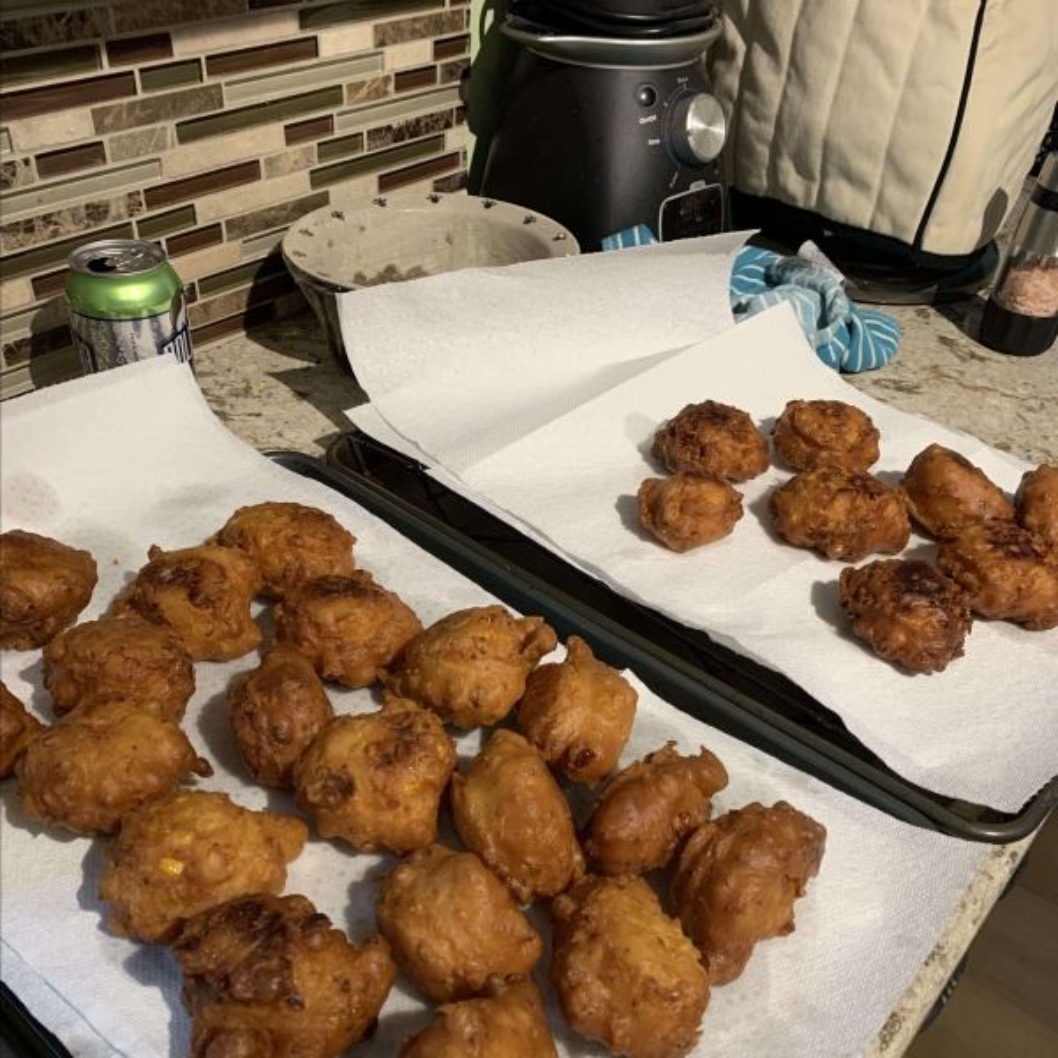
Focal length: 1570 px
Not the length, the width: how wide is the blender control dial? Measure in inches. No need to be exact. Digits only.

2

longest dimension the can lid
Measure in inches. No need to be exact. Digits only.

2

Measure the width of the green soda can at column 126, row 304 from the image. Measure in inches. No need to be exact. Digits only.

3

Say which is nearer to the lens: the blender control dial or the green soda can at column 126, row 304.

green soda can

